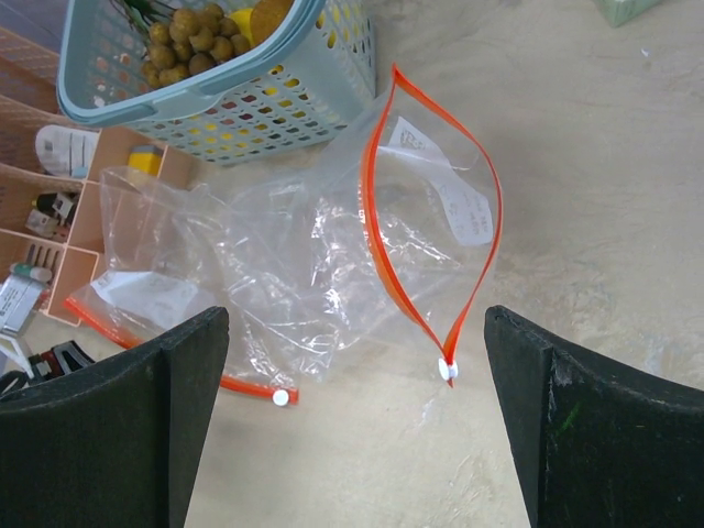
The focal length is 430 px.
how far between the spot at <369, 446> and the spot at <569, 73>
I need it in metres. Answer in JSON.
Answer: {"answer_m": 0.383}
how far between the spot at <439, 375> and the spot at <520, 275>
I need it in metres. Answer in JSON.
Answer: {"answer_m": 0.112}
how far between the spot at <121, 33> and the spot at <138, 84>
I need it in metres. Answer in JSON.
Answer: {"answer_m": 0.050}
In this picture, how far from the camera is the spot at <369, 446> (metres)? Answer in JSON.
Answer: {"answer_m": 0.398}
How far does the camera sit from the spot at <121, 33> (metres)? Answer in JSON.
Answer: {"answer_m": 0.451}
Which is nearest the camera out of the spot at <520, 275> and the spot at <385, 172>? Answer in JSON.
Answer: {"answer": "spot at <520, 275>"}
